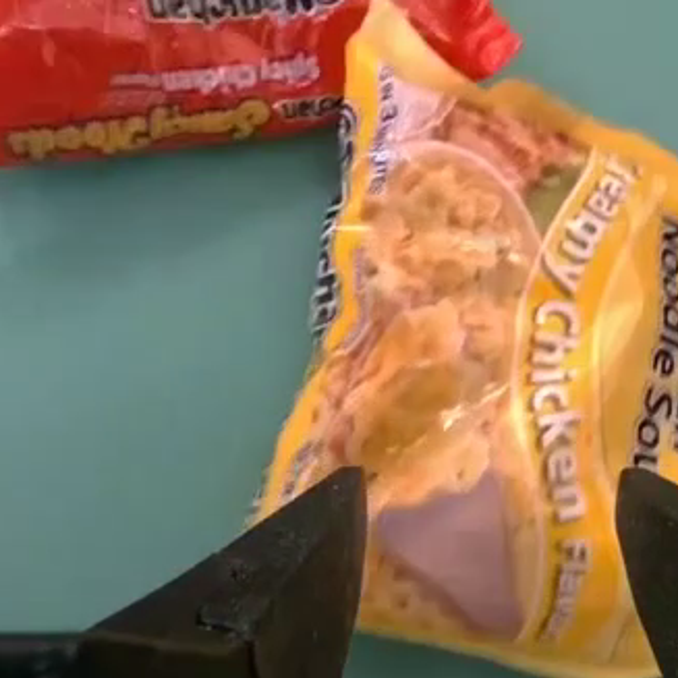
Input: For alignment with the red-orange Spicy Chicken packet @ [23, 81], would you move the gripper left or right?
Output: left
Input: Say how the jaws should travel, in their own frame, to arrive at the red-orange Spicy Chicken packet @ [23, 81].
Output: 9.7 cm left, then 6.7 cm up, then 5.7 cm forward
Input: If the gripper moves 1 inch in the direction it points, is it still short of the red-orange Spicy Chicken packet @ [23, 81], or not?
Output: yes
